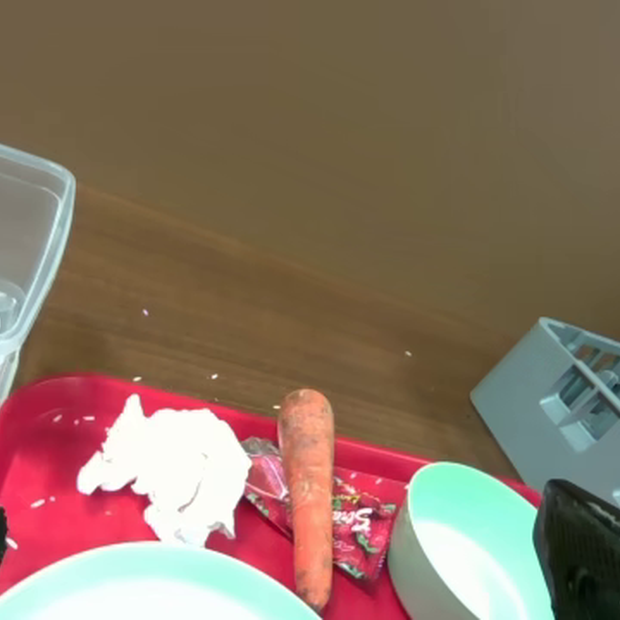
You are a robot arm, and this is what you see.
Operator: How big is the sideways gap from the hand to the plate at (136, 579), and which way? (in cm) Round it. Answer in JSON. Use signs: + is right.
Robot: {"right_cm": -6}
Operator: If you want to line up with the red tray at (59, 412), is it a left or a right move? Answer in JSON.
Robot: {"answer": "left"}
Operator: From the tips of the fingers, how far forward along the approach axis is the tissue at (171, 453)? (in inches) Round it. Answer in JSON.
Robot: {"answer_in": 6}
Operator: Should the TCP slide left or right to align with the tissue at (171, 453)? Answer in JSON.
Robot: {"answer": "left"}
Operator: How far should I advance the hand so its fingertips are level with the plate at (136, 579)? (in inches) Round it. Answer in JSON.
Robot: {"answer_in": 4}
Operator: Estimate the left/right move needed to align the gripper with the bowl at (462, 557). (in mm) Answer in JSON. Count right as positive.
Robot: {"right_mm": 123}
